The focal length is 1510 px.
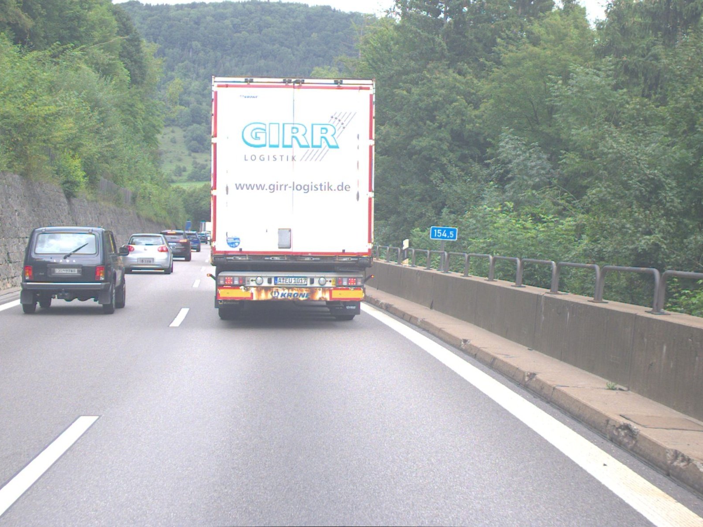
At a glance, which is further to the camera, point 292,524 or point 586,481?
point 586,481

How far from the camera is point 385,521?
26.6ft

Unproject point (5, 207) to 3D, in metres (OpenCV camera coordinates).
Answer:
(-8.73, -1.39, 37.82)

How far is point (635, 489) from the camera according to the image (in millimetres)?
9166

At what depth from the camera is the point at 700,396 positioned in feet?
38.0

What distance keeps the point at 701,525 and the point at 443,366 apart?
31.1ft

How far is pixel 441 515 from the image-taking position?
8287 mm

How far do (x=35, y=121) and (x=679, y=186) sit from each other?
21.8 meters

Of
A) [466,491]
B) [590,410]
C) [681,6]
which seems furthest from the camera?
[681,6]

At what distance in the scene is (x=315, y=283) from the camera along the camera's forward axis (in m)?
23.2

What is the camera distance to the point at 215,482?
9366mm

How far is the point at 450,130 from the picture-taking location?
7348 centimetres

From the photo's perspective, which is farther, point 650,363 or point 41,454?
point 650,363

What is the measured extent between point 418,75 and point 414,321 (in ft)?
178

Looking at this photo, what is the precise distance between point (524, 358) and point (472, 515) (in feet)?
28.9

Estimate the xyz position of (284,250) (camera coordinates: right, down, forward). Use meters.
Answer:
(-1.02, -0.19, 22.91)

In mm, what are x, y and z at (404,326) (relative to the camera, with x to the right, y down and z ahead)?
(857, 1021, 24534)

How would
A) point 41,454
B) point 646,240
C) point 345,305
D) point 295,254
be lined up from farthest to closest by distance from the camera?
point 646,240, point 345,305, point 295,254, point 41,454

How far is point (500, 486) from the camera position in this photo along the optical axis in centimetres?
925

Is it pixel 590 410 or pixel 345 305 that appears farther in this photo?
pixel 345 305

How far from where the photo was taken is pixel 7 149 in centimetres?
4023

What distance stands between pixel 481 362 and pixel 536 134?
41.1 metres

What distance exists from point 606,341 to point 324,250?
334 inches
